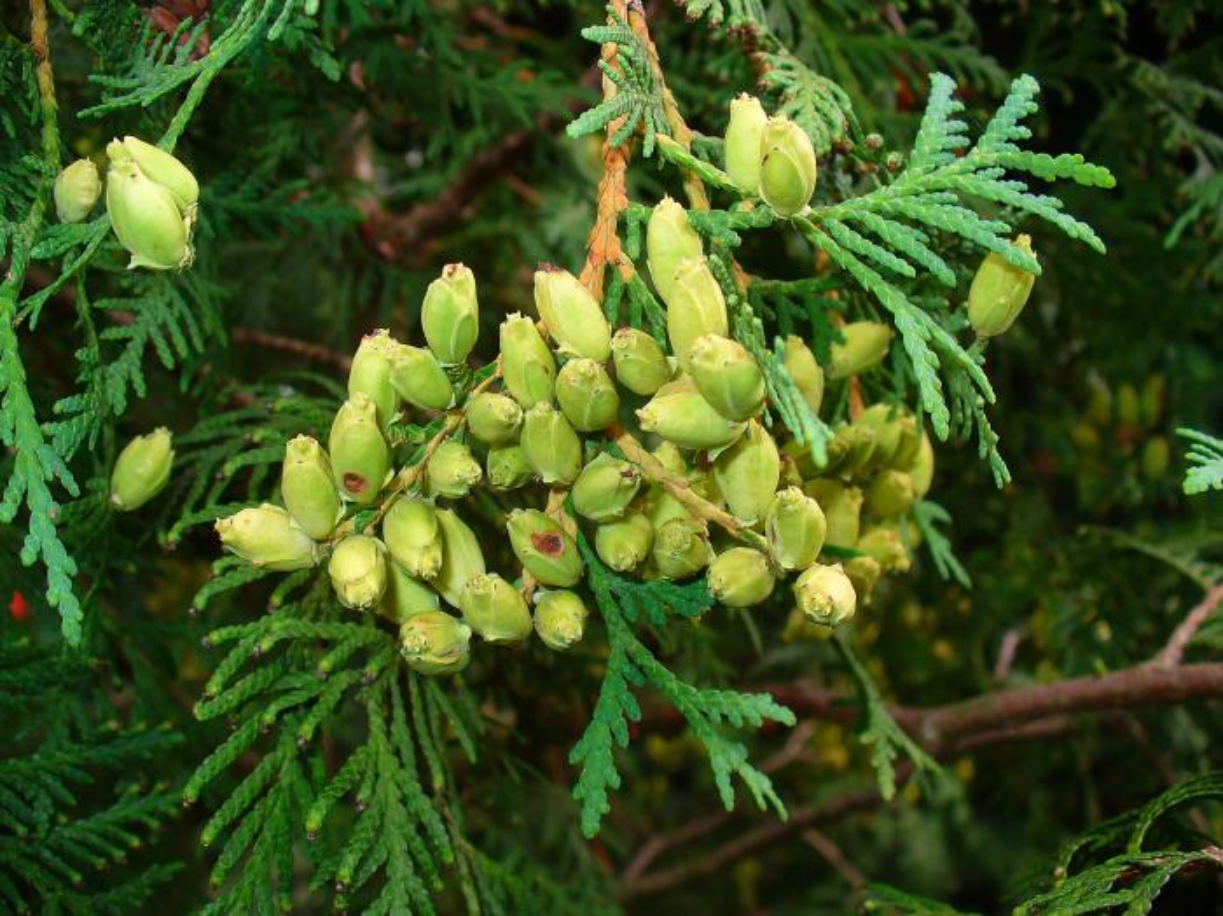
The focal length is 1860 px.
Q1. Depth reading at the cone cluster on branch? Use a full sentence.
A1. The z-distance from the camera to the cone cluster on branch is 19.2cm.

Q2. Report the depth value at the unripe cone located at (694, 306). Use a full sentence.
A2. Relative to the camera, the unripe cone located at (694, 306) sits at a depth of 18.0cm.

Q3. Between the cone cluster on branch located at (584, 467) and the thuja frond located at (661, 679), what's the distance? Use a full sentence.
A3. The 3D distance between the cone cluster on branch located at (584, 467) and the thuja frond located at (661, 679) comes to 2.4cm.

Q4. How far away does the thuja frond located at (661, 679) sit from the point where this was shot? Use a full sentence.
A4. The distance between the camera and the thuja frond located at (661, 679) comes out to 19.8cm.

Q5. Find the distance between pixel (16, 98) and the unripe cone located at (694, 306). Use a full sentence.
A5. The distance separating pixel (16, 98) and the unripe cone located at (694, 306) is roughly 8.3cm.

